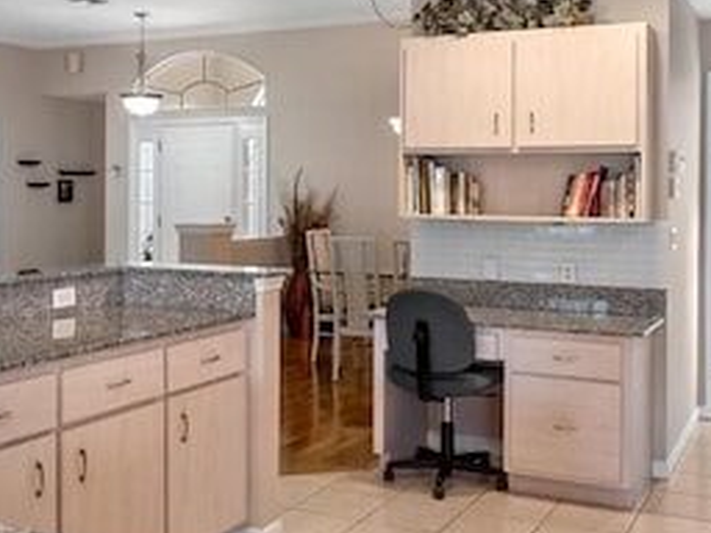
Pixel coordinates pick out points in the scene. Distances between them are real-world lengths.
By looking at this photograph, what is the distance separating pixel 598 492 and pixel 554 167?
5.04 feet

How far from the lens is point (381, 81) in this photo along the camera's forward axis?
7643 mm

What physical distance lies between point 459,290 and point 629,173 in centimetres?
105

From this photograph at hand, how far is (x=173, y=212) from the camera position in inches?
346

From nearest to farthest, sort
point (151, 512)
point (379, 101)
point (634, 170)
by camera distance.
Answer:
1. point (151, 512)
2. point (634, 170)
3. point (379, 101)

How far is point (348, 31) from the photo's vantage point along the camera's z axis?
774cm

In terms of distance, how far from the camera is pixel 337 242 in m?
7.07

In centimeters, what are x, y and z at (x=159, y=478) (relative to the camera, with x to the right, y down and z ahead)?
(-65, 69, 324)

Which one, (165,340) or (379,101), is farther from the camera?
(379,101)

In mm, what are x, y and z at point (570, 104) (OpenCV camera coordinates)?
(985, -752, 4406)

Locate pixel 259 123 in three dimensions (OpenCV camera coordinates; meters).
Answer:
(-0.84, -1.26, 8.33)

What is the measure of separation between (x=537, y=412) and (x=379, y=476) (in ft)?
2.75

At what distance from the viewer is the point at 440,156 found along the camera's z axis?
500 cm

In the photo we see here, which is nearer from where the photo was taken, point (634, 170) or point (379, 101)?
point (634, 170)

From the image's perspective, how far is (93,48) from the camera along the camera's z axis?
877 centimetres

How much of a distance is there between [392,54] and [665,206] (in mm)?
3502

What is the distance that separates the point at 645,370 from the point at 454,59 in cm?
169

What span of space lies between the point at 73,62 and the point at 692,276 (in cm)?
593

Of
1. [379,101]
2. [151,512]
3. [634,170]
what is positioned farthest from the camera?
[379,101]

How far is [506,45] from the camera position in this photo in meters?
4.51

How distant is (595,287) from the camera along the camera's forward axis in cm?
477

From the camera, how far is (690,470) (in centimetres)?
493

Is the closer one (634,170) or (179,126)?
(634,170)
